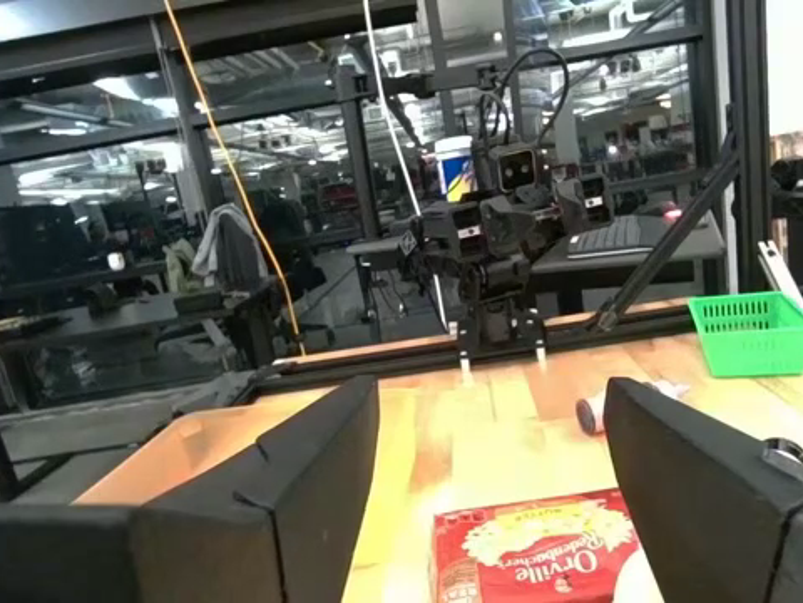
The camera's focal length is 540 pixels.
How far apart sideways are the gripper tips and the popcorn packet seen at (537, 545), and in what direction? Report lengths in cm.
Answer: Probably 5.8 cm to the right.
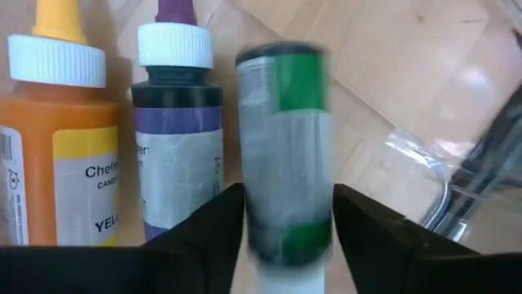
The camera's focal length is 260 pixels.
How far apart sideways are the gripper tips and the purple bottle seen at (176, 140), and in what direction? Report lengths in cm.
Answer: Probably 4.1 cm to the left.
